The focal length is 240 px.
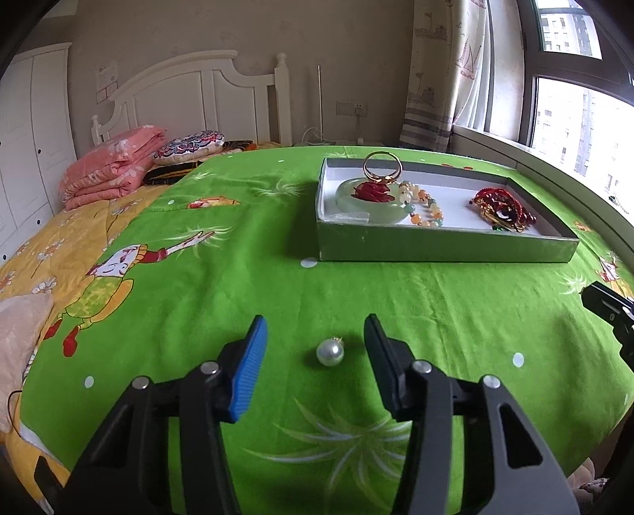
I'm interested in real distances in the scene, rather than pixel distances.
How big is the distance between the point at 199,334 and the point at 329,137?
140.4cm

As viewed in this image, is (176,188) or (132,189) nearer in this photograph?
(176,188)

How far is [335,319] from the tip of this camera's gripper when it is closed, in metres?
0.015

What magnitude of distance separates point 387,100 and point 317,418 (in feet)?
4.940

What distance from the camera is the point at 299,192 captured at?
28.5 cm

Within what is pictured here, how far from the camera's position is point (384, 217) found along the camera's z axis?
210mm

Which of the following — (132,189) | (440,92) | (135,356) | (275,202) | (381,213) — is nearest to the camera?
(135,356)

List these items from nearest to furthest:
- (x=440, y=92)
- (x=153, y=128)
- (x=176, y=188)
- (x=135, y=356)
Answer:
(x=135, y=356) < (x=176, y=188) < (x=440, y=92) < (x=153, y=128)

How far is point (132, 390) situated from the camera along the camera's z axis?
0.056 m

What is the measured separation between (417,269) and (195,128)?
1564 mm

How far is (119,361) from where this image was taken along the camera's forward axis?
4.30 inches

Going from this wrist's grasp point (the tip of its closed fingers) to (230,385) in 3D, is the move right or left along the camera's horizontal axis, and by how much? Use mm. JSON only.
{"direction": "left", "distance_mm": 28}

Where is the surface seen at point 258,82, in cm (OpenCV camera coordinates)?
(-32.5, -99.9, 107.8)

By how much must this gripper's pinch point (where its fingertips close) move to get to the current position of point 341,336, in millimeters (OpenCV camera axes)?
(14, 7, 0)

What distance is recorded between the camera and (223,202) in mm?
275

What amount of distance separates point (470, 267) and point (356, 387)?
0.448ft

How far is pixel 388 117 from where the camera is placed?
1.215 meters

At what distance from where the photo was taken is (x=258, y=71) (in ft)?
3.420

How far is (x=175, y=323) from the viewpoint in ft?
0.449

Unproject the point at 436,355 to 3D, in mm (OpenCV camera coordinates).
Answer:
(66, 52, 116)

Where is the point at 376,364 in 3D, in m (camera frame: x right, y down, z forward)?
(0.024, 0.041, 0.090)

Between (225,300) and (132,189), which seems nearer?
(225,300)

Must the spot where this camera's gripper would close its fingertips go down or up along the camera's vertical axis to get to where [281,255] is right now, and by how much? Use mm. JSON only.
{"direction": "up", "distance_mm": 39}

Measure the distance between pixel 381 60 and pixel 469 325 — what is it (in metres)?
1.478

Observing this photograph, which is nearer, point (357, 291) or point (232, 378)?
point (232, 378)

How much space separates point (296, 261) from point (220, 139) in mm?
1093

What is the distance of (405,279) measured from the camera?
0.540 feet
